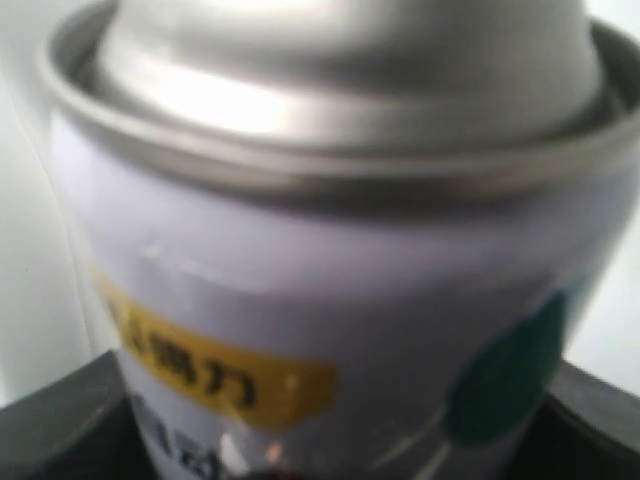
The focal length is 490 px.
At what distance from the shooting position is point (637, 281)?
16.1 cm
